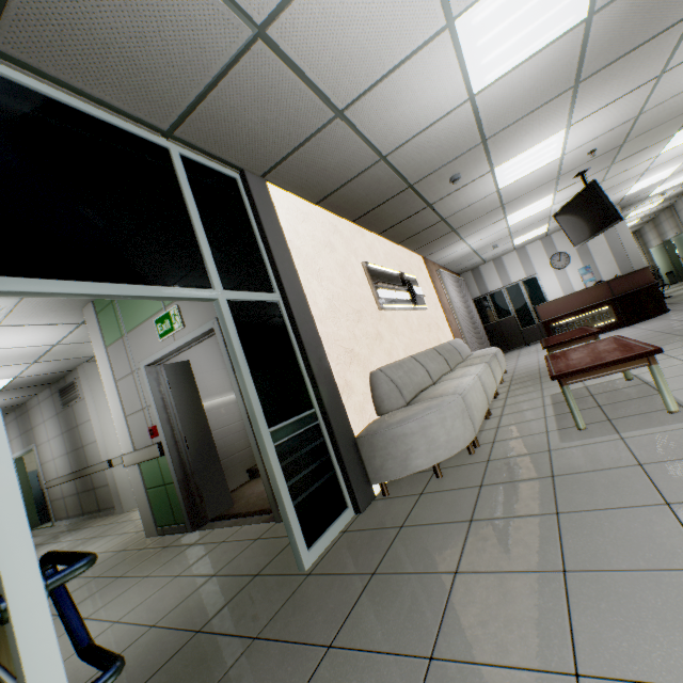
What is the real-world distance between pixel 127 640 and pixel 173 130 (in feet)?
11.7

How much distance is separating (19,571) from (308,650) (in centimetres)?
149

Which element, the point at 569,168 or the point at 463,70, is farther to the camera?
the point at 569,168

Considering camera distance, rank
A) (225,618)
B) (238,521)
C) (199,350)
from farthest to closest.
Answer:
(199,350) → (238,521) → (225,618)

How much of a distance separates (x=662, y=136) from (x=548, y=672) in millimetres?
8601

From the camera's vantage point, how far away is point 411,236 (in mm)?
6785

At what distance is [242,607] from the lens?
214cm

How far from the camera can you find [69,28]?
1753mm

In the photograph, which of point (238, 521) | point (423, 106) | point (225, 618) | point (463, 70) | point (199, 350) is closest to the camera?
point (225, 618)

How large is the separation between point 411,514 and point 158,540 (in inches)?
136

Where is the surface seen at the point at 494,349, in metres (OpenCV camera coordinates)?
(3.29, 0.17, 7.33)

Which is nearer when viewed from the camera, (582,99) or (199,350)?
(582,99)

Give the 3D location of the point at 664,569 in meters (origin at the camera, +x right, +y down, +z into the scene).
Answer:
(1.29, 0.91, 1.36)

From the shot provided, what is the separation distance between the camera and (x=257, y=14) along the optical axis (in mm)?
1989

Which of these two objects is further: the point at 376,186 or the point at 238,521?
the point at 376,186

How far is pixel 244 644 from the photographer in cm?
180

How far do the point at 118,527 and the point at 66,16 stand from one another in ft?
22.2

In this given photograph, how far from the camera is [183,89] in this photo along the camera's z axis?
227 centimetres

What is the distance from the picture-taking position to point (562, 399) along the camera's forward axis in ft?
13.5

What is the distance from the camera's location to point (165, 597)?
8.70ft

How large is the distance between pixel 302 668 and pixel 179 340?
3261 mm

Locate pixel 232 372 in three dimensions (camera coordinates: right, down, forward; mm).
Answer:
(-1132, 326, 3535)

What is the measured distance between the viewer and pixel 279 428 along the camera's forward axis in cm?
258
